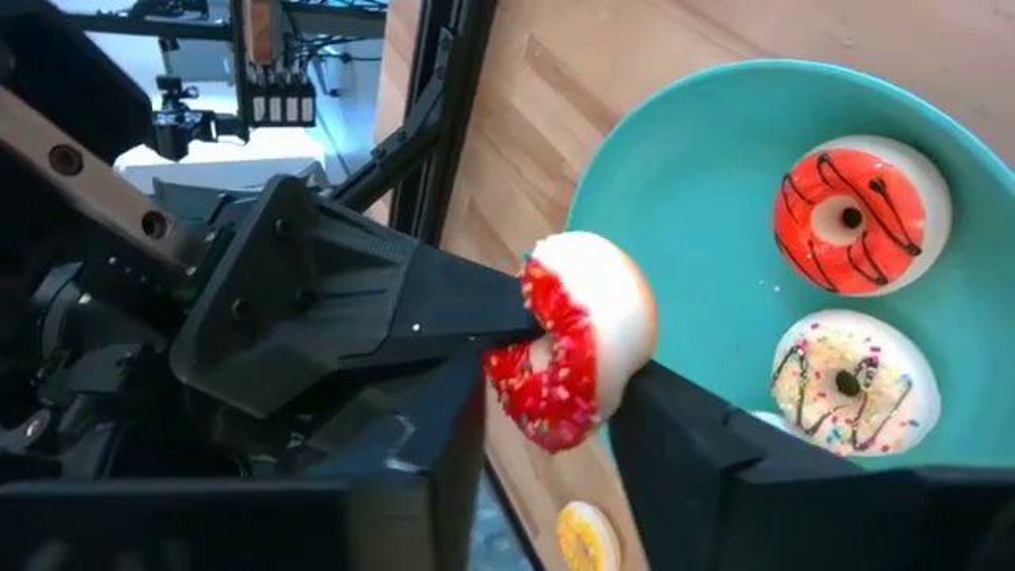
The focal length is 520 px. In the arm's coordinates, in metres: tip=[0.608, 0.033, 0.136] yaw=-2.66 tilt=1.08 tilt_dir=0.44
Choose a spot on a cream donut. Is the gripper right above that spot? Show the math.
Cream donut: pixel (854, 386)
Spot straight below the gripper: (850, 293)
Offset right in the image ≈ 0.008 m
Offset up in the image ≈ -0.028 m
Image right, in the arm's axes = (cos(yaw), sin(yaw)) = (cos(-2.66), sin(-2.66)) = (-0.886, -0.463)
Image up, in the arm's axes = (-sin(yaw), cos(yaw)) = (0.463, -0.886)
Move = offset right · image right + offset up · image up = 0.008 · (-0.886, -0.463) + (-0.028) · (0.463, -0.886) = (-0.020, 0.021) m
New position = tip + move = (0.608, 0.033) + (-0.020, 0.021) = (0.588, 0.054) m
Distance to move = √((-0.020)² + 0.021²) = 0.029 m
Lined up (within 0.02 m)? 0.029 ≥ 0.02, so no
